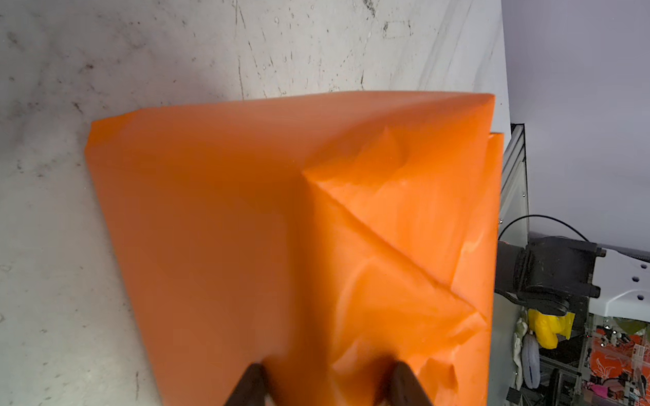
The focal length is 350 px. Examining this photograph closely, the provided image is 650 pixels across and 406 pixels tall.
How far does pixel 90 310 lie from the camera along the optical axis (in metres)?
0.155

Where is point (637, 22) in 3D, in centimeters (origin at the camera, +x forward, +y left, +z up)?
(48.6, -45.1, 24.3)

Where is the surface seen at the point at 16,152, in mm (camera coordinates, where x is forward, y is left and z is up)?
(129, 114, 18)

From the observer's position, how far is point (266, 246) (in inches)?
2.99

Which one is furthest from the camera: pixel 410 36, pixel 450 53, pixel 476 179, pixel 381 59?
pixel 450 53

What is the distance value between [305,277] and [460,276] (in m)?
0.062

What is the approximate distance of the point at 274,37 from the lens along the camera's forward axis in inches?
8.22

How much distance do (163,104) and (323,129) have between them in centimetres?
12.1

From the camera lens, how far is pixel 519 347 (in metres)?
0.812

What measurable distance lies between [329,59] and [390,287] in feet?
0.661

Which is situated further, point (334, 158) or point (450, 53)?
point (450, 53)

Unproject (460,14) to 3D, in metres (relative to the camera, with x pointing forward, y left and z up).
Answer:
(0.405, -0.162, 0.211)

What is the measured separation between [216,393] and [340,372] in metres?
0.064

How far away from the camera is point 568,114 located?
616 mm

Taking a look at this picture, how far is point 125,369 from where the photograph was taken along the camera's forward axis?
169 mm

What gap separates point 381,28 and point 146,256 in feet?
0.825

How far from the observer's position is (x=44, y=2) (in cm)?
12.9

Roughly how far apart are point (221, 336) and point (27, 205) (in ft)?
0.312

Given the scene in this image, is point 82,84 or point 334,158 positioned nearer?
point 334,158

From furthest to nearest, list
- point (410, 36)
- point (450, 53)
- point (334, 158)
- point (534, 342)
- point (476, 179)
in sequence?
point (534, 342) > point (450, 53) > point (410, 36) > point (476, 179) > point (334, 158)

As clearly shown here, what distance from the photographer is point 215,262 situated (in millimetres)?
95

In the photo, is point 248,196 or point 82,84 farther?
point 82,84

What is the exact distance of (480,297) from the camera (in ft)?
0.406
